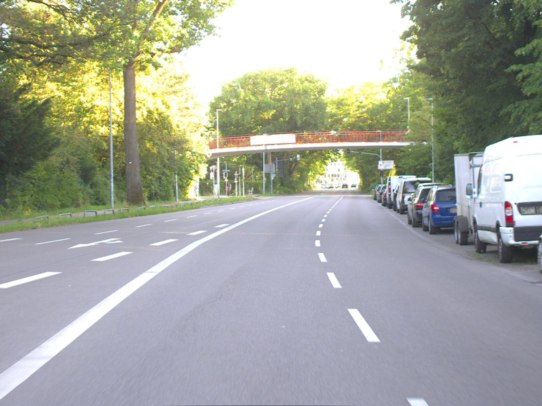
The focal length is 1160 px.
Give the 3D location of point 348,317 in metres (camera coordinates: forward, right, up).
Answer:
(13.55, 0.91, -1.32)

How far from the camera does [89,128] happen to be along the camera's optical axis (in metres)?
61.6

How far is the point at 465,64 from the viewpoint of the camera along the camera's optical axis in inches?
1549

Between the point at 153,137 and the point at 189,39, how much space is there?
1246cm

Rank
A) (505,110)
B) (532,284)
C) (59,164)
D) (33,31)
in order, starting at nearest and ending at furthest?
1. (532,284)
2. (505,110)
3. (33,31)
4. (59,164)

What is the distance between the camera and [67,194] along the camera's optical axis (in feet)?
202

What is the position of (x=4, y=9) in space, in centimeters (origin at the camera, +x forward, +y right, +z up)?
(3926, -904, 652)

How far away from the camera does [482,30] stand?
129 ft

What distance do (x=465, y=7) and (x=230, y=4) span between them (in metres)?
34.2

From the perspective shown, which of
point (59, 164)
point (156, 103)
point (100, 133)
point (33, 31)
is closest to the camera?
point (33, 31)

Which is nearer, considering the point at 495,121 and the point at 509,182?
the point at 509,182

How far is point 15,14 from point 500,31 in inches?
780

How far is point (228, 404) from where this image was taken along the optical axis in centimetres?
808

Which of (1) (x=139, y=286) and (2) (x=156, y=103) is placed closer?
(1) (x=139, y=286)

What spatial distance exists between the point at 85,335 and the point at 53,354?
128 cm

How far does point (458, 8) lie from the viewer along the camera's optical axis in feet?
128

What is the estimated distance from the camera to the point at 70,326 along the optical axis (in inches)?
484

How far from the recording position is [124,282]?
17757mm

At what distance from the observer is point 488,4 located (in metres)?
41.0

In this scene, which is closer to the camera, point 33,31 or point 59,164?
point 33,31

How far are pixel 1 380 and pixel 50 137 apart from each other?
1637 inches

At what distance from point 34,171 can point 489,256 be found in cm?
3131

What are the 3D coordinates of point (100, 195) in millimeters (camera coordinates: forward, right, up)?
(70611, -10421, 453)
